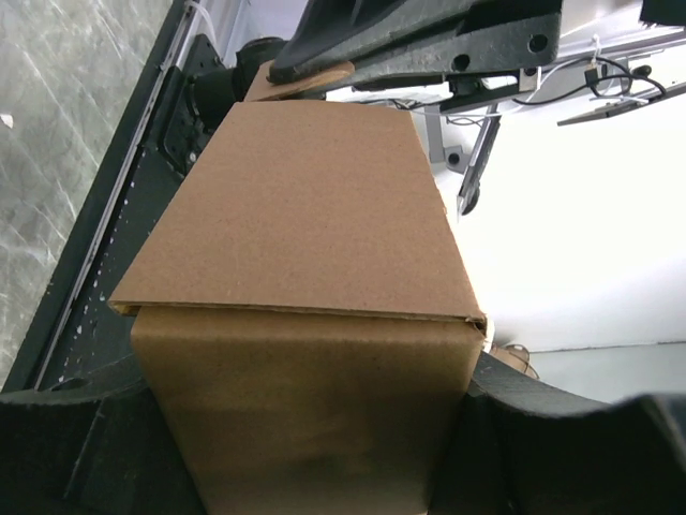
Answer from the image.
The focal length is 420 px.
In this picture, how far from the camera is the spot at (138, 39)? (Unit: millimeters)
Roughly 421 mm

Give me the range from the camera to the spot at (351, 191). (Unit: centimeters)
Roughly 9.5 cm

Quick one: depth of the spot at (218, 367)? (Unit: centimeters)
Roughly 6.7 cm

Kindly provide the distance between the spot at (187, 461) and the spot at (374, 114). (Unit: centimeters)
Roughly 11.1 cm

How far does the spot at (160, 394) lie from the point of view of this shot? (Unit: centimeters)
Roughly 7.5 cm

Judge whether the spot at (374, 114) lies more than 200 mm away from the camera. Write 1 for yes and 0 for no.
0

